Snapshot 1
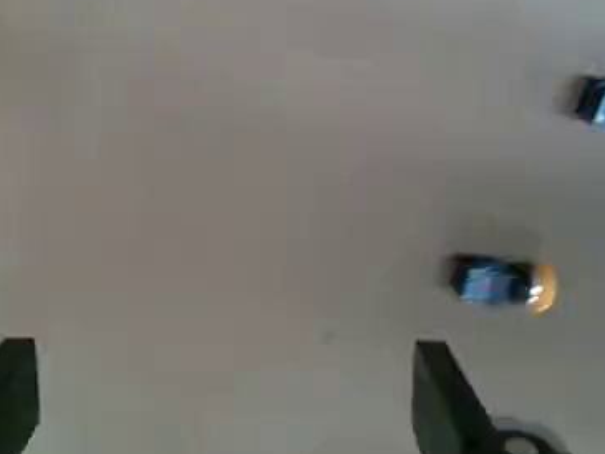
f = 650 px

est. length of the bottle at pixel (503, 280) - 9.9 cm
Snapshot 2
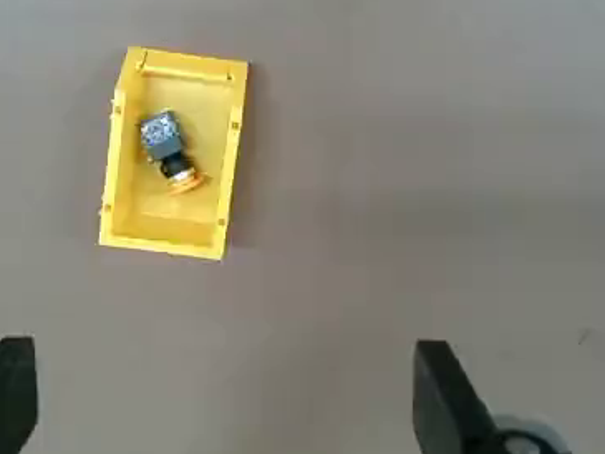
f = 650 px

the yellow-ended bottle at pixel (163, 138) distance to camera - 61.3 cm
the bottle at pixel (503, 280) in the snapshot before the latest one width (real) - 3.9 cm
